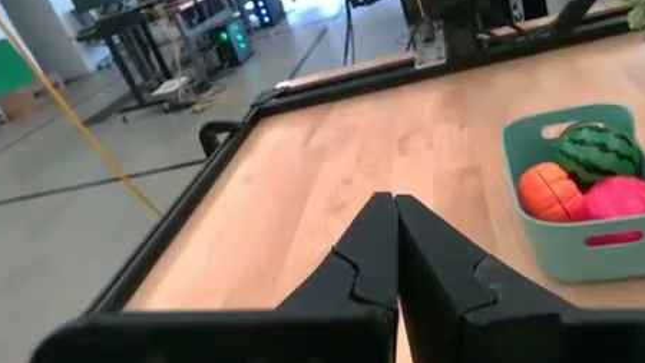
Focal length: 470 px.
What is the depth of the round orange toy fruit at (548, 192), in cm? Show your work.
Physical size ≈ 4.3 cm
Edge pixels: (518, 192), (579, 192)
Apparent size = 579 − 518 = 61 px
Distance from the camera = focal length × physical size / apparent size = 470 × 4.3 / 61 = 33.1 cm
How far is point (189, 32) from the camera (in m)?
4.56
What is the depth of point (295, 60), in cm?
448.3
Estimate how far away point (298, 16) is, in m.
5.40
